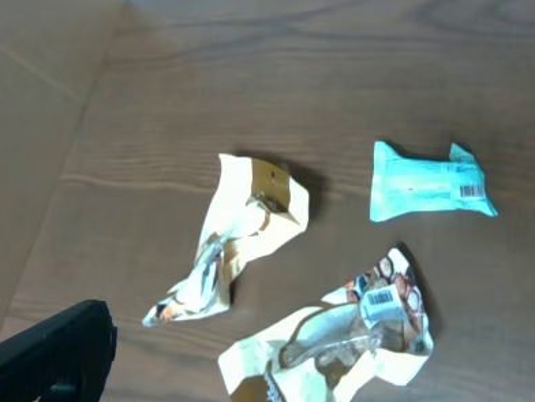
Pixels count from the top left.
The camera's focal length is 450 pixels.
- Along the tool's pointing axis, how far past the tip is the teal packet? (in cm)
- 32.0 cm.
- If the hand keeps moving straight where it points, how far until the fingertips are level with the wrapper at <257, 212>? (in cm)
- 33.6 cm.
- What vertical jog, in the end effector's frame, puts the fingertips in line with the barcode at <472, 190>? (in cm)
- Down 13.4 cm.
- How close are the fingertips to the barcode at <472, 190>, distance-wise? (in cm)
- 36.3 cm.
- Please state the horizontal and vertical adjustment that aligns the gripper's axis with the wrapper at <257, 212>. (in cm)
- Left 7.0 cm; down 17.8 cm.
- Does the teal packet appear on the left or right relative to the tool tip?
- Right.
